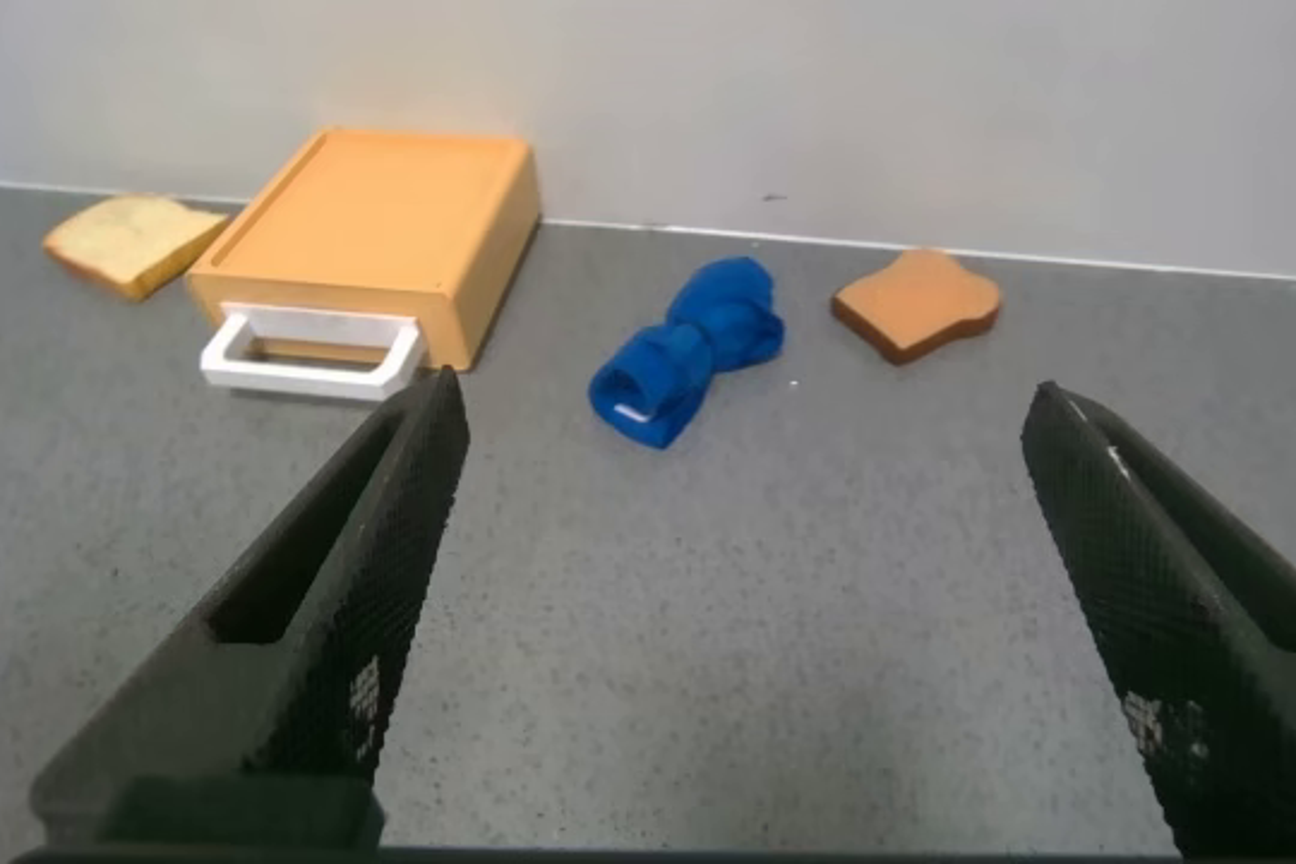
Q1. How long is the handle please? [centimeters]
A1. 10.7 centimeters

